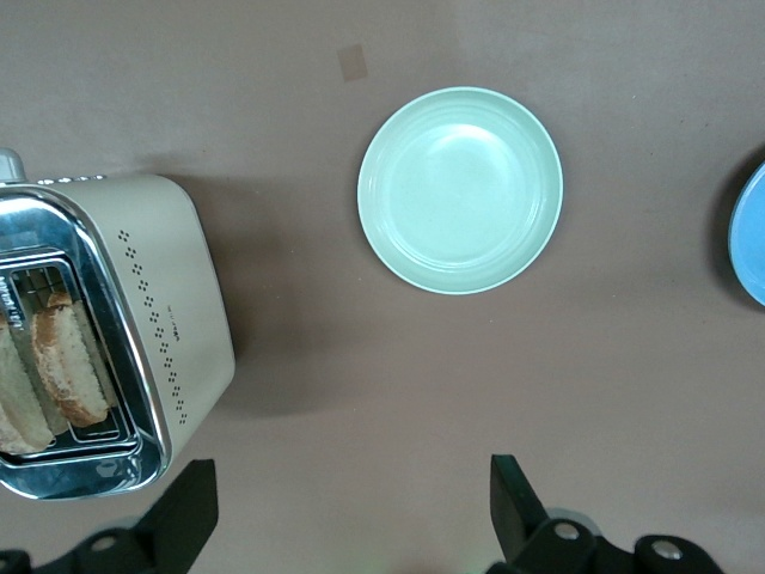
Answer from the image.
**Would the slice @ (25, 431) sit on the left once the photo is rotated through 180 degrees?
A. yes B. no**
B

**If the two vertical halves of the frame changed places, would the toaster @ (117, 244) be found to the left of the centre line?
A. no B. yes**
A

